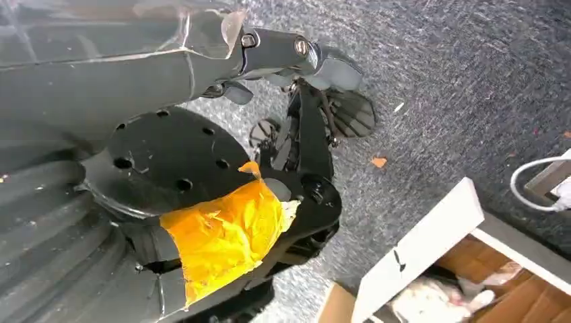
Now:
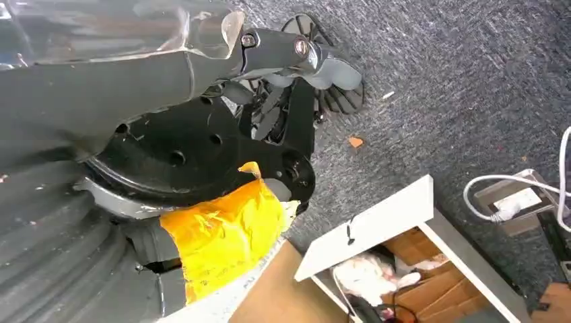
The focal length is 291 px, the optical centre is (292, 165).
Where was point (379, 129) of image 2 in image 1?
[399, 143]
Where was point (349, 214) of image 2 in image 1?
[394, 240]
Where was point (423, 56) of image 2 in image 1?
[423, 61]
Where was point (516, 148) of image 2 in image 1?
[554, 126]
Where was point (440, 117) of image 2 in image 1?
[458, 115]
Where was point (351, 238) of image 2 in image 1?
[402, 264]
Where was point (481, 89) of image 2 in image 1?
[492, 77]
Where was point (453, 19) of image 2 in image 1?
[441, 20]
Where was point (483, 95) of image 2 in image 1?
[496, 82]
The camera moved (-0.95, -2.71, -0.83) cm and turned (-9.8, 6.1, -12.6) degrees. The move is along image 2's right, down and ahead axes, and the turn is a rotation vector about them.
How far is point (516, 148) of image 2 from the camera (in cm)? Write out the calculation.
In image 1: (554, 126)
Lens distortion: small
Corrected for the turn = (554, 126) rotated by (9.8, -6.1, 12.6) degrees = (514, 132)
Parallax in y = 132 − 148 = -16 px
Pixels from centre = 132 − 165 = -33 px
Depth = (focal length × move down − pixels from centre × move ahead) / parallax = (291 × (-2.71) − (-33) × (-0.83)) / (-16) = (-788.61 − 27.39) / (-16) = -816 / (-16) = 51.0 cm
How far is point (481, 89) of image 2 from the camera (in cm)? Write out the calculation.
In image 1: (492, 77)
Lens distortion: small
Corrected for the turn = (492, 77) rotated by (9.8, -6.1, 12.6) degrees = (478, 71)
Parallax in y = 71 − 89 = -18 px
Pixels from centre = 71 − 165 = -94 px
Depth = (focal length × move down − pixels from centre × move ahead) / parallax = (291 × (-2.71) − (-94) × (-0.83)) / (-18) = (-788.61 − 78.02) / (-18) = -866.63 / (-18) = 48.1 cm
